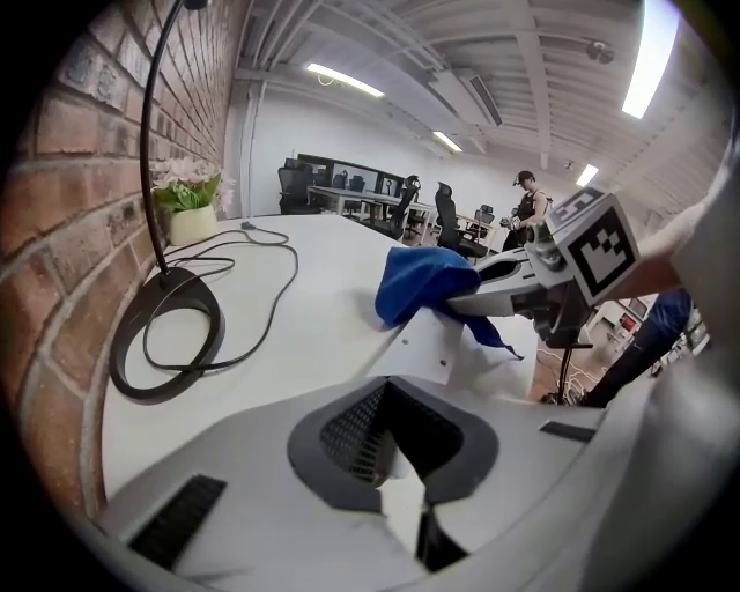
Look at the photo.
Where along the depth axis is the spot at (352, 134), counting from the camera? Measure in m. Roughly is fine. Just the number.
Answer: 3.07
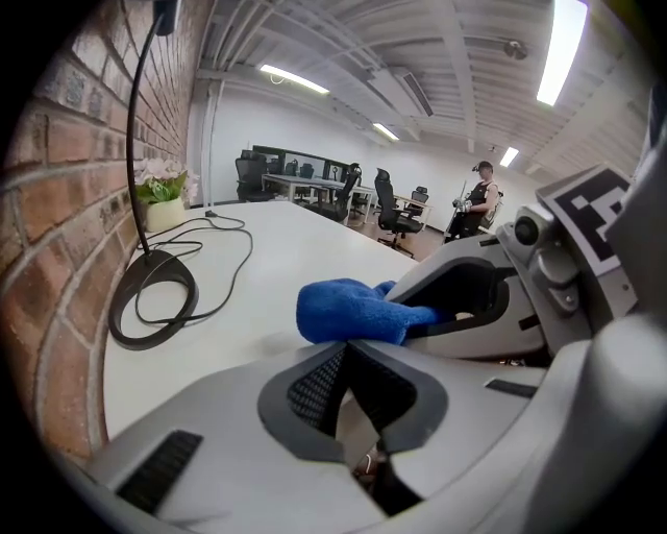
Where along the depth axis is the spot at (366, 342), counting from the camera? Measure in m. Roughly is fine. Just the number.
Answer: 0.10
